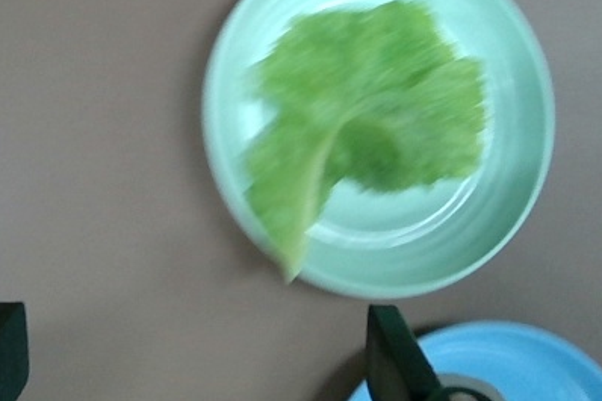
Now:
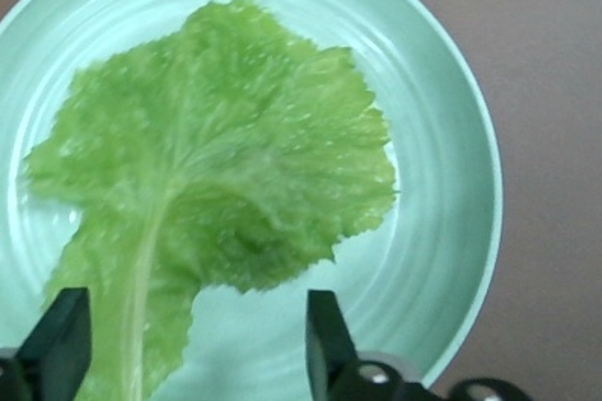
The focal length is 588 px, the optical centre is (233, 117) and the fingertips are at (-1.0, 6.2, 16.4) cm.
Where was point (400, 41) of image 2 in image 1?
[512, 63]
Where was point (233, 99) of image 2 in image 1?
[395, 68]
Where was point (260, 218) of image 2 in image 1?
[392, 152]
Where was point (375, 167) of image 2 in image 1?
[470, 143]
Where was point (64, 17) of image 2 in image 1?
out of view
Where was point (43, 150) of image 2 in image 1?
[264, 63]
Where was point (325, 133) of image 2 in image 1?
[448, 112]
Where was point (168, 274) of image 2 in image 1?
[329, 166]
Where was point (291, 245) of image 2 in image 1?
[407, 174]
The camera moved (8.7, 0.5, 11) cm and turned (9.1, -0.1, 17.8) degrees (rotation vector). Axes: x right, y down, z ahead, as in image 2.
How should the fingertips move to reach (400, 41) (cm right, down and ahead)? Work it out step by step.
Match in image 1: (512, 63)
Lens distortion: small
Corrected for the turn = (512, 63) rotated by (-9.1, 0.1, -17.8) degrees = (494, 73)
Parallax in x = 494 - 400 = 94 px
Pixels from centre = 494 - 233 = 261 px
Depth = (focal length · move right - pixels from centre · move ahead) / parallax = (588 · 8.7 - 261 · 11) / 94 = (5115.6 - 2871) / 94 = 2244.6 / 94 = 23.9 cm
Right of the camera = (x - centre x) · depth / focal length = (400 - 233) · 23.9 / 588 = 6.8 cm
Down from the camera = (y - centre y) · depth / focal length = (41 - 117) · 23.9 / 588 = -3.1 cm
From the fingertips = (right, down, depth) - fingertips = (6.8, -3.1, 23.9) - (-1.0, 6.2, 16.4) = (7.8, -9.3, 7.5) cm
Would closing now pinch that exact spot? no
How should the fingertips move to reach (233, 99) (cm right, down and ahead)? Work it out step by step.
Match in image 1: (395, 68)
Lens distortion: small
Corrected for the turn = (395, 68) rotated by (-9.1, 0.1, -17.8) degrees = (387, 113)
Parallax in x = 387 - 233 = 154 px
Pixels from centre = 387 - 233 = 154 px
Depth = (focal length · move right - pixels from centre · move ahead) / parallax = (588 · 8.7 - 154 · 11) / 154 = (5115.6 - 1694) / 154 = 3421.6 / 154 = 22.2 cm
Right of the camera = (x - centre x) · depth / focal length = (233 - 233) · 22.2 / 588 = 0.0 cm
Down from the camera = (y - centre y) · depth / focal length = (99 - 117) · 22.2 / 588 = -0.7 cm
From the fingertips = (right, down, depth) - fingertips = (0.0, -0.7, 22.2) - (-1.0, 6.2, 16.4) = (1.0, -6.9, 5.8) cm
Would closing now pinch that exact spot? no
